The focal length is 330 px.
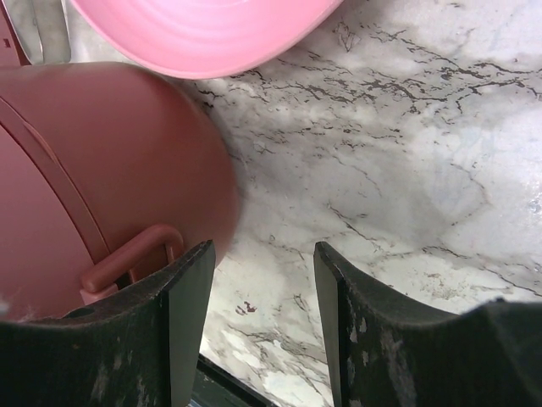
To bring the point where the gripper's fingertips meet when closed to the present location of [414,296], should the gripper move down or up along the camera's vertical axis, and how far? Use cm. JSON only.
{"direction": "down", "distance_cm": 2.7}

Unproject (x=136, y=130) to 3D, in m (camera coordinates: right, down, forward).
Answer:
(-0.059, -0.033, 0.144)

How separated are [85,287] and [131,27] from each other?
13.1 centimetres

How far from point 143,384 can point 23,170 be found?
0.08 meters

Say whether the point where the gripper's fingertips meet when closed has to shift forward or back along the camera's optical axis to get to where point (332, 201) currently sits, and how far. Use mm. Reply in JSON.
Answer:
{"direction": "forward", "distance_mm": 23}

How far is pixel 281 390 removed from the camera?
26.4 cm

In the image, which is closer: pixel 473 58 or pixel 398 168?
pixel 473 58

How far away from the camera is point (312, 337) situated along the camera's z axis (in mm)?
221

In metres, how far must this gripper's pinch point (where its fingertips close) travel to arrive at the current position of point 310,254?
0.05

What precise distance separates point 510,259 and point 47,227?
0.18 meters

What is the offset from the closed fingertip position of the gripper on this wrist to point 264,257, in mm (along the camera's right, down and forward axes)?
(0, 13, 64)

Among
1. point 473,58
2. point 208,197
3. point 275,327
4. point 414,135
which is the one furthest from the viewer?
point 275,327

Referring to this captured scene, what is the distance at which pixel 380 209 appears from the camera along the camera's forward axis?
0.16m

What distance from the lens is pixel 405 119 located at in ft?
0.46

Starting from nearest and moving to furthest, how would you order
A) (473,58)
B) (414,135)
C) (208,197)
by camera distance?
(473,58) → (414,135) → (208,197)

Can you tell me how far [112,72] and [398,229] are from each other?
0.16m

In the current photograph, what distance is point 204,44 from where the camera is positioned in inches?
6.15

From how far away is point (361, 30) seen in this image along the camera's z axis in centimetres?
13.3

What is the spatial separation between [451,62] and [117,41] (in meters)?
0.15

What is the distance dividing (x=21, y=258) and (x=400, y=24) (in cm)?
15.8

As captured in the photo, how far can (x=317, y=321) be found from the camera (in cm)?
21.3

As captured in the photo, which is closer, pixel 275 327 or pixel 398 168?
pixel 398 168

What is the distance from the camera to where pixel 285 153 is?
174mm

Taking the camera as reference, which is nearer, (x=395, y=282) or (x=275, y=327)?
(x=395, y=282)

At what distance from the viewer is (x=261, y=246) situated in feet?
0.69

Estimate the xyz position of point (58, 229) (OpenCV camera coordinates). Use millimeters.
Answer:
(-73, 8, 111)

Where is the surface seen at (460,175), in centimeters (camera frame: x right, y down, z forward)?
(7.8, -1.2, 13.7)
